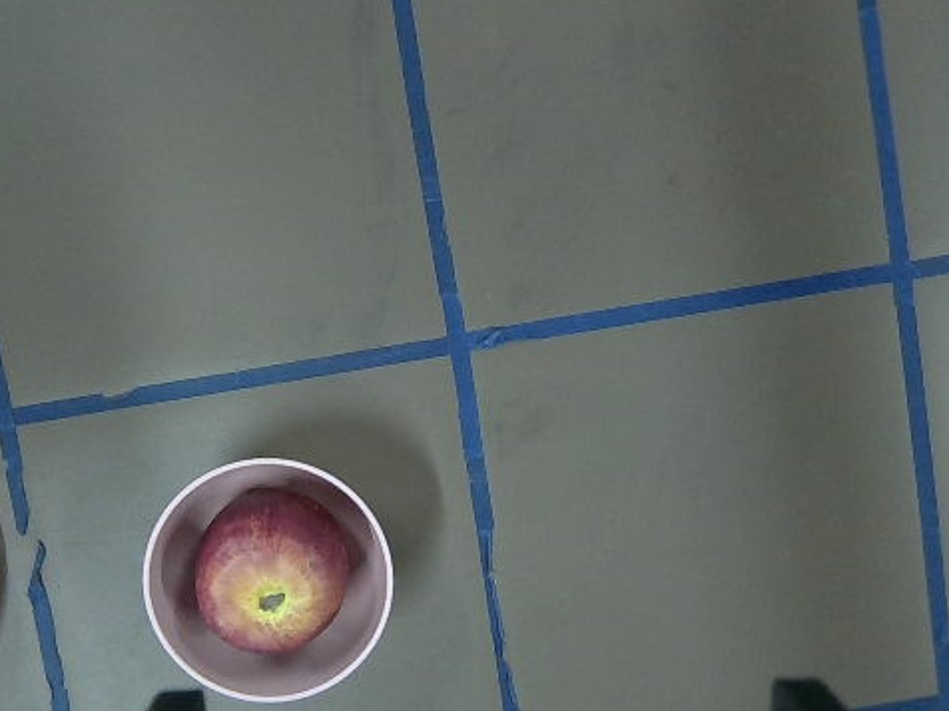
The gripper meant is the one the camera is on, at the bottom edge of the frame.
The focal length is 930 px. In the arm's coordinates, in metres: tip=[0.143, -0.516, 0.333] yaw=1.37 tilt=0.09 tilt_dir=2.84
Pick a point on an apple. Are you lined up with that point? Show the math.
Apple: pixel (270, 574)
Where the gripper would land: (438, 470)
Gap right in the image ≈ -0.082 m
Gap up in the image ≈ -0.039 m
Image right, in the arm's axes = (cos(yaw), sin(yaw)) = (cos(1.37), sin(1.37)) = (0.199, 0.980)
Image up, in the arm's axes = (-sin(yaw), cos(yaw)) = (-0.980, 0.199)
Move = gap right * image right + gap up * image up = -0.082 * (0.199, 0.980) + (-0.039) * (-0.980, 0.199) = (0.022, -0.088) m
New position = tip + move = (0.143, -0.516) + (0.022, -0.088) = (0.165, -0.604) m
Length of the move = sqrt(0.022^2 + (-0.088)^2) = 0.091 m
Lined up (within 0.02 m)? 0.091 >= 0.02, so no
